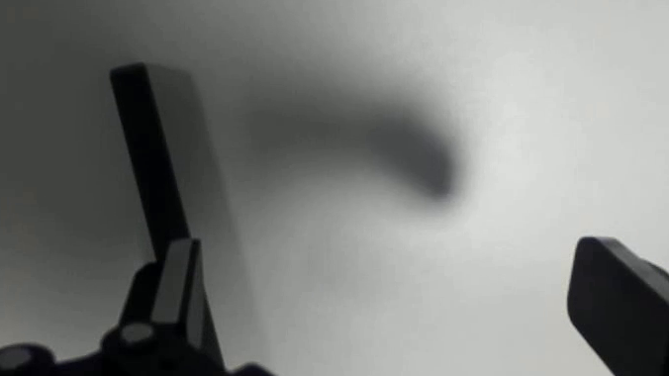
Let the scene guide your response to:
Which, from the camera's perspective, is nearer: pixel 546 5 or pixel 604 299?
pixel 604 299

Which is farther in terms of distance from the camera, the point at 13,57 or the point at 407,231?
the point at 407,231

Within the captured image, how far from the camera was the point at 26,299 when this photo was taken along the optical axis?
17.2 centimetres

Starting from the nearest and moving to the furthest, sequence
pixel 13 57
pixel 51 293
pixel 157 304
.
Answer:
1. pixel 157 304
2. pixel 13 57
3. pixel 51 293

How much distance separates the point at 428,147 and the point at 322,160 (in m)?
0.029

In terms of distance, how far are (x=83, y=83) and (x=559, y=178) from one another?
13.4cm

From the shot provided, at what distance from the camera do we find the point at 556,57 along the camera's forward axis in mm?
190

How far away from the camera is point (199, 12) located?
6.32 inches

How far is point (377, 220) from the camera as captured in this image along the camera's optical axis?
192mm

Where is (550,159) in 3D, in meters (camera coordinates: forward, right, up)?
(0.200, 0.060, 0.008)

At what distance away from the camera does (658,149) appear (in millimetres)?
208

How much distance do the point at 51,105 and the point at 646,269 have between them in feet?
0.449

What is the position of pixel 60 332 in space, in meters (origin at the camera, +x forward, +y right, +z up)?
(0.178, -0.075, -0.040)

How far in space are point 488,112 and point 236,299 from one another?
86 mm

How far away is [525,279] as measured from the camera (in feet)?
0.696

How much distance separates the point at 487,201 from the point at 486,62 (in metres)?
0.040

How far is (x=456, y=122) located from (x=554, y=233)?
0.049 m

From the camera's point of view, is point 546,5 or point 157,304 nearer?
point 157,304

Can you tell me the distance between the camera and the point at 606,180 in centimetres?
20.7

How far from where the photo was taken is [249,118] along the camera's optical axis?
172mm

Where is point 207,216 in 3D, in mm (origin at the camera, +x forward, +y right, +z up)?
(178, -34, -8)

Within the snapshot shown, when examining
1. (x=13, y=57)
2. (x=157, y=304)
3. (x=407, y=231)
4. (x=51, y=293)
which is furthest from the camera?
(x=407, y=231)

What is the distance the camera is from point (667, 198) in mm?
215
